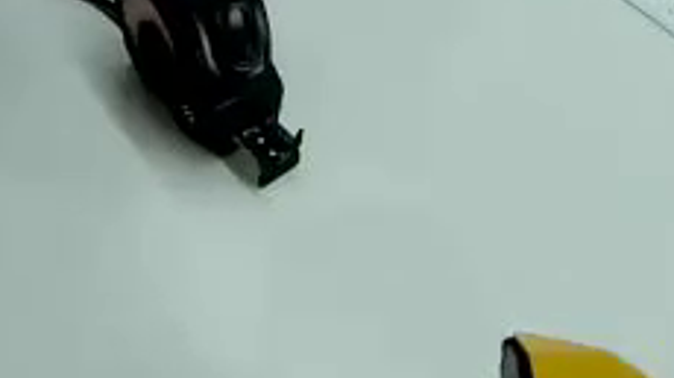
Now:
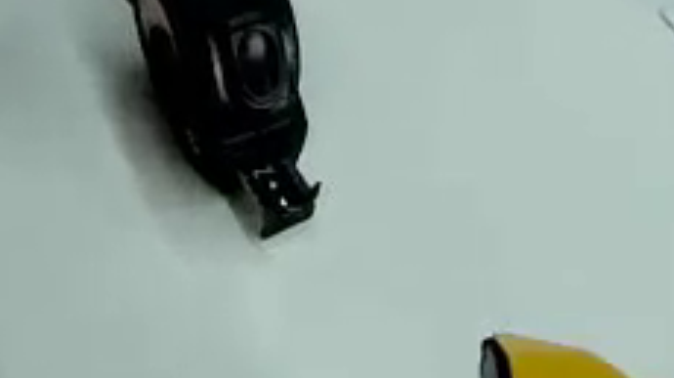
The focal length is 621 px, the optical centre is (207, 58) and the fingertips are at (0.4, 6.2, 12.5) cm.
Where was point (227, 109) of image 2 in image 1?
[216, 78]
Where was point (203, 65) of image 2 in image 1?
[192, 43]
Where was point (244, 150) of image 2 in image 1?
[234, 113]
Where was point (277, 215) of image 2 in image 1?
[271, 163]
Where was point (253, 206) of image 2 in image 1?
[248, 159]
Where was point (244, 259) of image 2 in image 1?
[245, 206]
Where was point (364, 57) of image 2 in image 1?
[324, 40]
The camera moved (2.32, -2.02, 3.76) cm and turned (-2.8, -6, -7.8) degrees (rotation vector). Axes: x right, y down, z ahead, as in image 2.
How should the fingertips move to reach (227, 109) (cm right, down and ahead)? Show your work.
Same point in image 1: (216, 78)
Lens distortion: small
With the camera's turn undone = (216, 78) rotated by (2.8, 6, 7.8) degrees = (280, 53)
Disparity in y = 53 − 109 = -56 px
Pixels from centre = 53 − 58 = -5 px
Depth = (focal length × move down − pixels from centre × move ahead) / disparity = (621 × (-2.02) − (-5) × 3.76) / (-56) = (-1254.42 − (-18.8)) / (-56) = -1235.62 / (-56) = 22.1 cm
Right of the camera = (x − centre x) × depth / focal length = (227 − 207) × 22.1 / 621 = 0.7 cm
Down from the camera = (y − centre y) × depth / focal length = (109 − 58) × 22.1 / 621 = 1.8 cm
Offset = (right, down, depth) − fingertips = (0.7, 1.8, 22.1) − (0.4, 6.2, 12.5) = (0.3, -4.4, 9.6) cm
Between the fingers? no
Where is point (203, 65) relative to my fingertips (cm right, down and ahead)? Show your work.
Same point in image 1: (192, 43)
Lens distortion: small
With the camera's turn undone = (192, 43) rotated by (2.8, 6, 7.8) degrees = (261, 15)
Disparity in x = 261 − 203 = 58 px
Pixels from centre = 261 − 207 = 54 px
Depth = (focal length × move right − pixels from centre × move ahead) / disparity = (621 × 2.32 − 54 × 3.76) / 58 = (1440.72 − 203.04) / 58 = 1237.68 / 58 = 21.3 cm
Right of the camera = (x − centre x) × depth / focal length = (203 − 207) × 21.3 / 621 = -0.1 cm
Down from the camera = (y − centre y) × depth / focal length = (65 − 58) × 21.3 / 621 = 0.2 cm
Offset = (right, down, depth) − fingertips = (-0.1, 0.2, 21.3) − (0.4, 6.2, 12.5) = (-0.5, -6.0, 8.8) cm
Between the fingers? no
